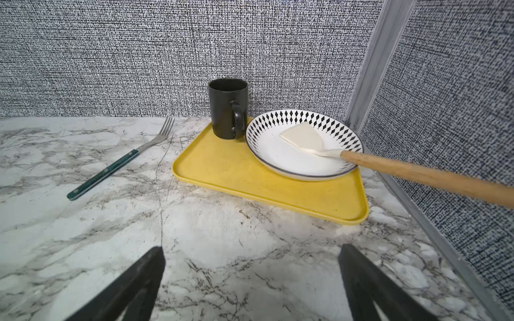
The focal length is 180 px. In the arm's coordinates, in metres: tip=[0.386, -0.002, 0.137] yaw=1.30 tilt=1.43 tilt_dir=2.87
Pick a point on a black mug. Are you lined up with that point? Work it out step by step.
Black mug: pixel (227, 107)
Spot straight below the gripper: below the picture
Error right in the picture ≈ -0.045 m
Error up in the picture ≈ 0.278 m
Picture right, in the arm's axes = (cos(yaw), sin(yaw)) = (cos(1.30), sin(1.30)) = (0.267, 0.964)
Picture up, in the arm's axes = (-sin(yaw), cos(yaw)) = (-0.964, 0.267)
Move = error right · picture right + error up · picture up = -0.045 · (0.267, 0.964) + 0.278 · (-0.964, 0.267) = (-0.280, 0.031) m
New position = tip + move = (0.386, -0.002) + (-0.280, 0.031) = (0.106, 0.029) m
Distance to move = √((-0.280)² + 0.031²) = 0.282 m
Lined up (within 0.02 m)? 0.282 ≥ 0.02, so no
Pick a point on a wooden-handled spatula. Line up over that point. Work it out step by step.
Wooden-handled spatula: pixel (417, 175)
Spot straight below the gripper: below the picture
Error right in the picture ≈ 0.181 m
Error up in the picture ≈ 0.102 m
Picture right, in the arm's axes = (cos(yaw), sin(yaw)) = (cos(1.30), sin(1.30)) = (0.267, 0.964)
Picture up, in the arm's axes = (-sin(yaw), cos(yaw)) = (-0.964, 0.267)
Move = error right · picture right + error up · picture up = 0.181 · (0.267, 0.964) + 0.102 · (-0.964, 0.267) = (-0.050, 0.202) m
New position = tip + move = (0.386, -0.002) + (-0.050, 0.202) = (0.336, 0.200) m
Distance to move = √((-0.050)² + 0.202²) = 0.208 m
Lined up before the move (within 0.02 m)? 0.208 ≥ 0.02, so no
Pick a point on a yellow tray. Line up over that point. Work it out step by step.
Yellow tray: pixel (239, 172)
Spot straight below the gripper: below the picture
Error right in the picture ≈ -0.021 m
Error up in the picture ≈ 0.192 m
Picture right, in the arm's axes = (cos(yaw), sin(yaw)) = (cos(1.30), sin(1.30)) = (0.267, 0.964)
Picture up, in the arm's axes = (-sin(yaw), cos(yaw)) = (-0.964, 0.267)
Move = error right · picture right + error up · picture up = -0.021 · (0.267, 0.964) + 0.192 · (-0.964, 0.267) = (-0.191, 0.031) m
New position = tip + move = (0.386, -0.002) + (-0.191, 0.031) = (0.195, 0.029) m
Distance to move = √((-0.191)² + 0.031²) = 0.193 m
Lined up before the move (within 0.02 m)? 0.193 ≥ 0.02, so no
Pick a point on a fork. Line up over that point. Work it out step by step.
Fork: pixel (116, 164)
Spot straight below the gripper: below the picture
Error right in the picture ≈ -0.235 m
Error up in the picture ≈ 0.199 m
Picture right, in the arm's axes = (cos(yaw), sin(yaw)) = (cos(1.30), sin(1.30)) = (0.267, 0.964)
Picture up, in the arm's axes = (-sin(yaw), cos(yaw)) = (-0.964, 0.267)
Move = error right · picture right + error up · picture up = -0.235 · (0.267, 0.964) + 0.199 · (-0.964, 0.267) = (-0.255, -0.173) m
New position = tip + move = (0.386, -0.002) + (-0.255, -0.173) = (0.131, -0.175) m
Distance to move = √((-0.255)² + (-0.173)²) = 0.308 m
Lined up before the move (within 0.02 m)? 0.308 ≥ 0.02, so no
